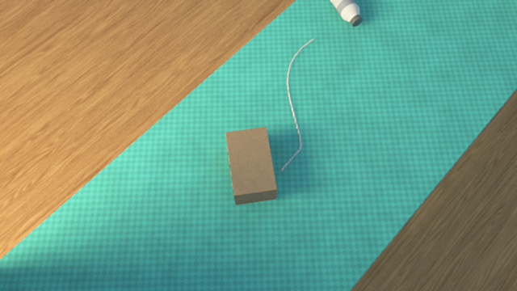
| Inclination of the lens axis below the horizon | 68° |
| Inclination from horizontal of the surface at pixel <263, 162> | 0° |
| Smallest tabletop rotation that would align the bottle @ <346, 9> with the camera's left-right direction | 64° |
